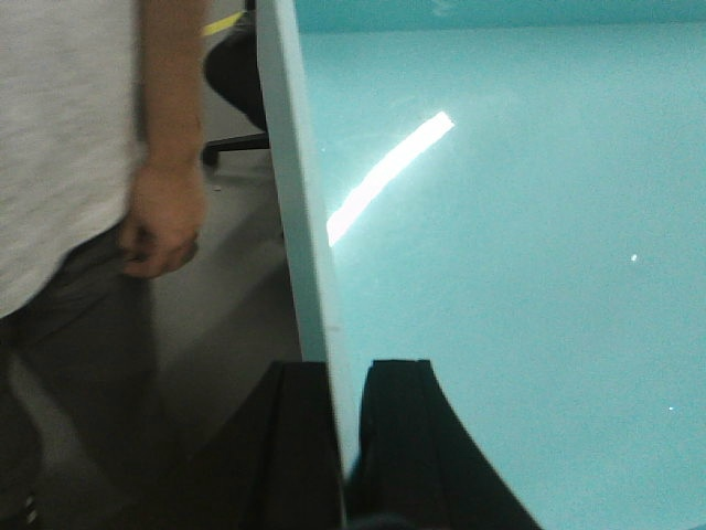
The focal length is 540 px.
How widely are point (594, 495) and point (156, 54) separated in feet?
1.471

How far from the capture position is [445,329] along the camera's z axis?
20.2cm

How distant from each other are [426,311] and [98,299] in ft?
1.596

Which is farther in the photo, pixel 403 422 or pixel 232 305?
pixel 232 305

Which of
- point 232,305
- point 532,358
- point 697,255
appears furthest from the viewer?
point 232,305

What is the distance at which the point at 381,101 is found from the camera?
8.92 inches

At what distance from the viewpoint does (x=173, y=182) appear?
1.732 feet

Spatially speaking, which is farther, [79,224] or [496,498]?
[79,224]

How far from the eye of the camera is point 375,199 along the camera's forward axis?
0.214 meters

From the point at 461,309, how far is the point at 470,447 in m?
0.125

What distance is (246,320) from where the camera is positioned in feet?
4.167

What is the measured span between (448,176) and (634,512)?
144 millimetres

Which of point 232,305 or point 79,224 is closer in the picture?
point 79,224

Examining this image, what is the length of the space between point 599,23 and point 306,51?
0.463 feet

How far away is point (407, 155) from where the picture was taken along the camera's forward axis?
0.727 feet

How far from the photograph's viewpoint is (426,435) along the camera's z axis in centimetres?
8.8

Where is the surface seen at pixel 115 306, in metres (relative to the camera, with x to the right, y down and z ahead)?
(-0.254, 0.075, 0.619)

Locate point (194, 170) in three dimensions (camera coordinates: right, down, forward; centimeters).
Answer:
(-14.4, -6.9, 54.1)

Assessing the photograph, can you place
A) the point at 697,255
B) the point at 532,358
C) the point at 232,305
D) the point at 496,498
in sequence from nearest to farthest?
the point at 496,498
the point at 532,358
the point at 697,255
the point at 232,305

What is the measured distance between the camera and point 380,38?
0.778 ft

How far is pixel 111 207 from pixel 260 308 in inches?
31.88

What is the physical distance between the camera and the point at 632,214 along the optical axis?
0.237 metres

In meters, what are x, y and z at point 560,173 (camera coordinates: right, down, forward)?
(0.094, -0.028, 0.234)
